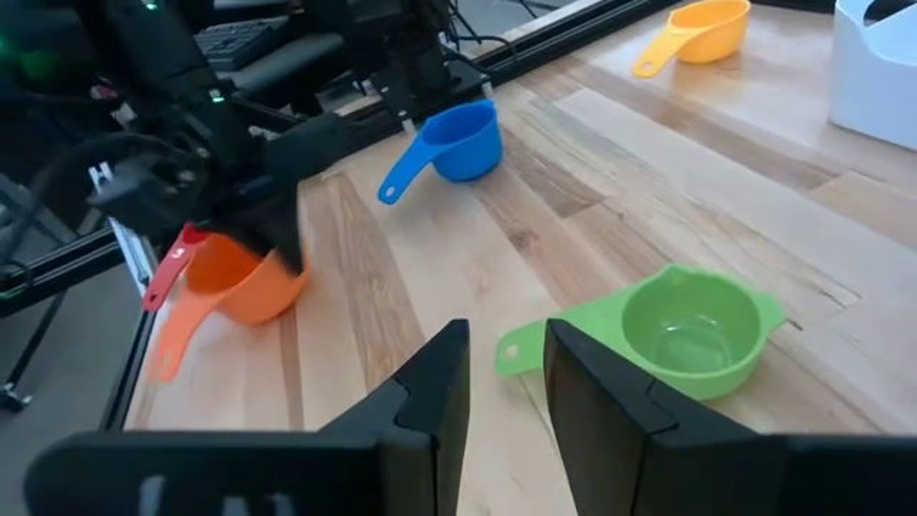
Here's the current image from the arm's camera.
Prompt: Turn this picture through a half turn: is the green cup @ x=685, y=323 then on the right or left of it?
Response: left

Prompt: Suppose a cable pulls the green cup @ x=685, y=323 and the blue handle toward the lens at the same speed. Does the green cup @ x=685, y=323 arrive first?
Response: yes

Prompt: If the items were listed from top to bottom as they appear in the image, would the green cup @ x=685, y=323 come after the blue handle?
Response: yes

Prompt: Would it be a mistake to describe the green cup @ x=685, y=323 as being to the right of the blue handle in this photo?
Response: no

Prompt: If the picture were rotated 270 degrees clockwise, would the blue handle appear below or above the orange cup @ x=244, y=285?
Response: above

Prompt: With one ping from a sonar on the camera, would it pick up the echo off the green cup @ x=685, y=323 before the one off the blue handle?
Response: yes

